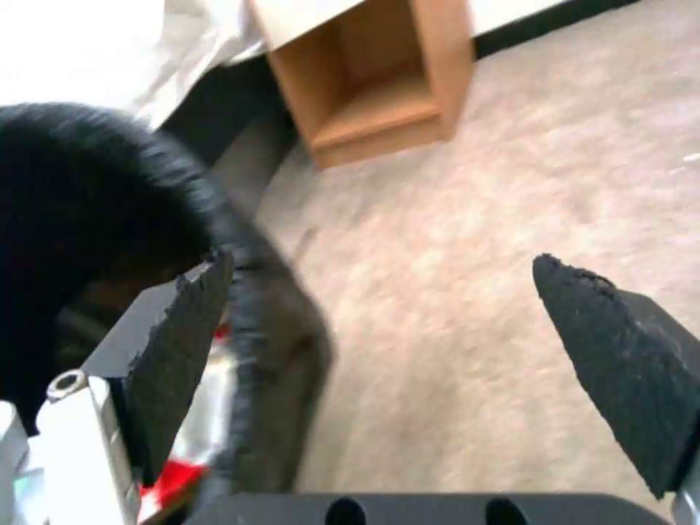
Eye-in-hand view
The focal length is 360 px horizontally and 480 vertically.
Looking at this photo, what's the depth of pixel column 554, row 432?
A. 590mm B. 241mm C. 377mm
C. 377mm
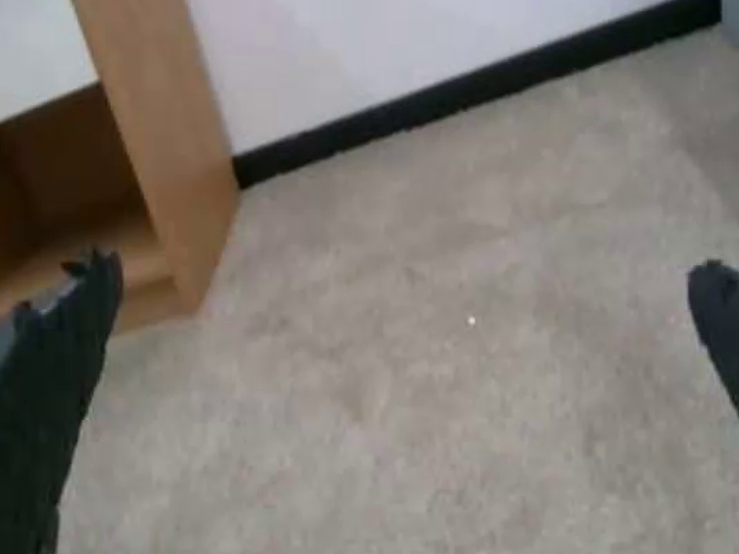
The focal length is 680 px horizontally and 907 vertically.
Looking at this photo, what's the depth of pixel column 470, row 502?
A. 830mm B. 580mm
B. 580mm
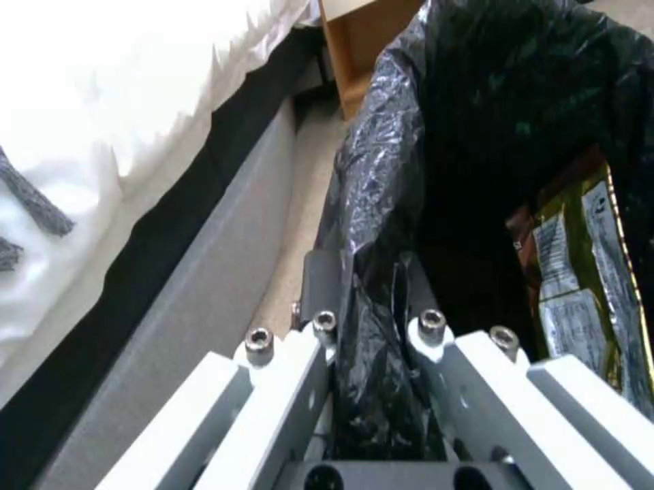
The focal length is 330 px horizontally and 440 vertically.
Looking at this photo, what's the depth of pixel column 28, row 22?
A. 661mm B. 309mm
B. 309mm
